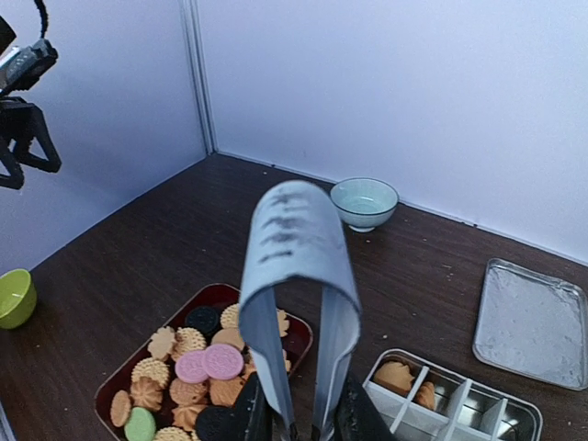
Q1. how far away is the cookies at 184,367 from the camera in this shot
A1. Roughly 291 millimetres.

Q2. how far away is the white divided box at 459,404 from the camera in this shot
A2. Roughly 214 millimetres.

Q3. how far away is the pale bowl at 365,202 from the camera in this shot
A3. Roughly 532 millimetres.

Q4. how far away is point 476,242 from the camera in this shot
A4. Roughly 474 millimetres.

Q5. how far away is point 477,67 from the camera in this shot
A5. Roughly 399 millimetres.

Q6. how far away is point 358,252 from the camera in this shot
A6. Roughly 474 millimetres.

Q7. What depth would a depth sensor at the camera report for point 334,121?
A7. Roughly 605 millimetres.

Q8. Depth reading at point 96,162?
A8. Roughly 581 millimetres.

